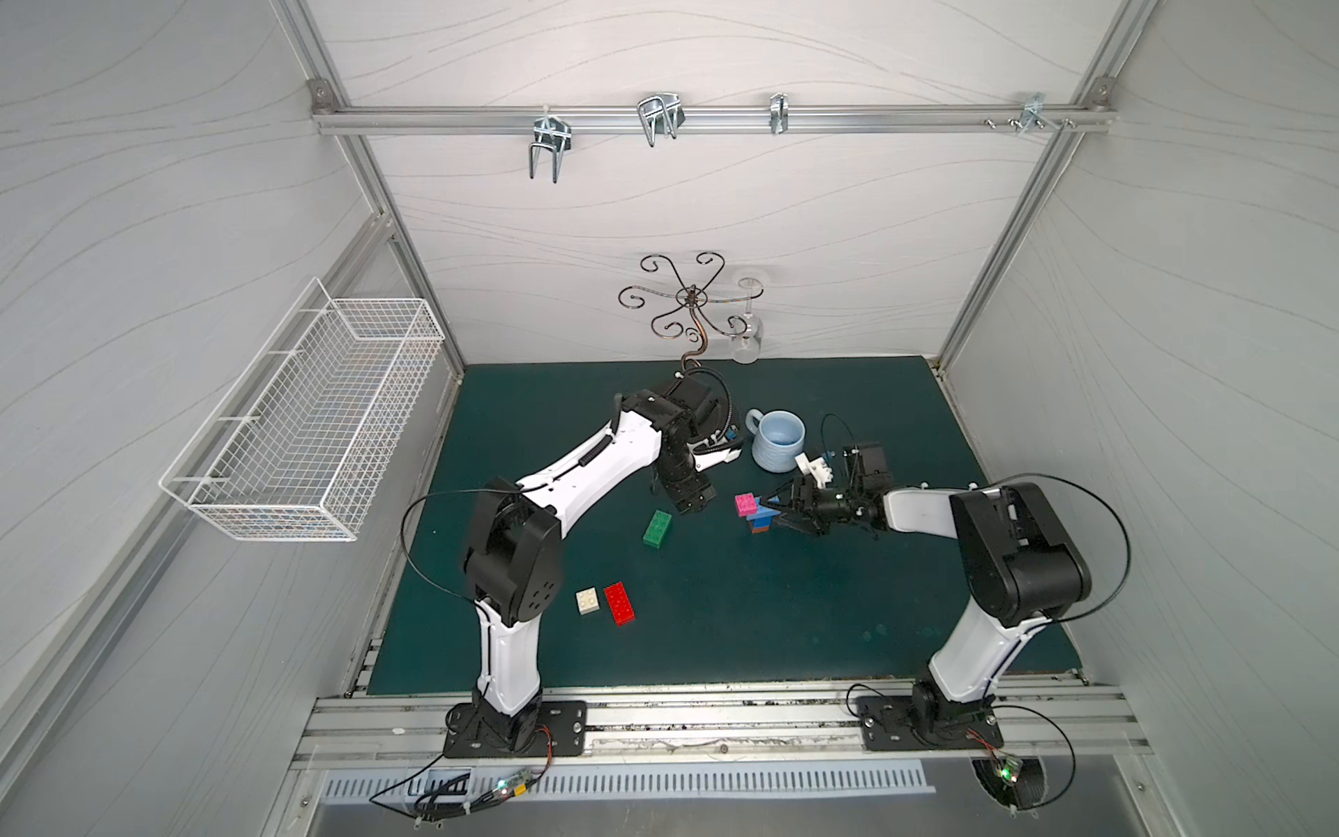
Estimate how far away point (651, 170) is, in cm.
90.4
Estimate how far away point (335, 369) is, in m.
0.780
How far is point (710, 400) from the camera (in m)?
0.742
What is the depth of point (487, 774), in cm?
71.7
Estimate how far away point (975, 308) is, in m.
1.127
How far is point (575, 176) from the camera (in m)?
0.887
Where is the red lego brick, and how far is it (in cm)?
(622, 609), 84.9 cm
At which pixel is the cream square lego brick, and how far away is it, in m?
(588, 601), 0.858 m
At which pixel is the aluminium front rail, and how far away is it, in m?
(377, 728), 0.766 m
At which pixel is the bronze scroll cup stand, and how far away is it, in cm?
(693, 299), 90.4 cm
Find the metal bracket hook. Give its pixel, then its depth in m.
(1033, 113), 0.785 m
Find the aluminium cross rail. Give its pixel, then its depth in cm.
(325, 119), 78.3 cm
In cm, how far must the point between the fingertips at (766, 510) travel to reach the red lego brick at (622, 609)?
30.5
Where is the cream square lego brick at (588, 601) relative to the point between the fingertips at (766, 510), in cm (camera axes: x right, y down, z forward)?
-31.2, 14.0, -7.2
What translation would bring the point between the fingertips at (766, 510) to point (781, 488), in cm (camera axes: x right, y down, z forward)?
1.8, -4.6, -4.5
